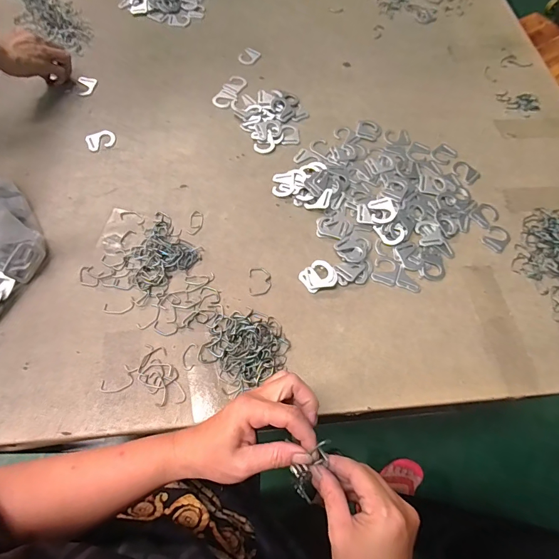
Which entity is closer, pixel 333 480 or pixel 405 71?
pixel 333 480

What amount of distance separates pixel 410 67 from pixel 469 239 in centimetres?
40.1

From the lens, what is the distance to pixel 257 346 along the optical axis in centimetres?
45.5

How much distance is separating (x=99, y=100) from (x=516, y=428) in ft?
4.820

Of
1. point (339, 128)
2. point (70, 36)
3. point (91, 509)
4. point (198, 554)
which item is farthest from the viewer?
point (70, 36)

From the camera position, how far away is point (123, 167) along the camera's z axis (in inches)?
22.67

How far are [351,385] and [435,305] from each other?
0.552ft

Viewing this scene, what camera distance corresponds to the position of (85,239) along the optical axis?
1.674 ft

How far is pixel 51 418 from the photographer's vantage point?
413 millimetres

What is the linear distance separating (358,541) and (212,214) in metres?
0.433

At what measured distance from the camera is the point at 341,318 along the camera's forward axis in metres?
0.493

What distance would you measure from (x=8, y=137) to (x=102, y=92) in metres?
0.176

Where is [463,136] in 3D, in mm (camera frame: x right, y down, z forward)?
(330, -257, 663)

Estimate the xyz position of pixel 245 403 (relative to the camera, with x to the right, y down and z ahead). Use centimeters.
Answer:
(-2.9, 10.7, 30.9)

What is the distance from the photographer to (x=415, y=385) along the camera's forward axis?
18.03 inches

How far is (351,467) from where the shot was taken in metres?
0.301

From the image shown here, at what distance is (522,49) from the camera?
77.7 centimetres

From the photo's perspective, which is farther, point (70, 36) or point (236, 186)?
point (70, 36)

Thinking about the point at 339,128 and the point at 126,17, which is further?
the point at 126,17

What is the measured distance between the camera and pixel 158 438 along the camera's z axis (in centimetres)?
32.1

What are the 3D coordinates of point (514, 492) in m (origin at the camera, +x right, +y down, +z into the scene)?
(0.730, 0.665, 1.149)

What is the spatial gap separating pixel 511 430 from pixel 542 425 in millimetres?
113

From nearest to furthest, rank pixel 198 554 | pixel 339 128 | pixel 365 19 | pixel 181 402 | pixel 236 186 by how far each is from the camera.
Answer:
pixel 198 554 < pixel 181 402 < pixel 236 186 < pixel 339 128 < pixel 365 19
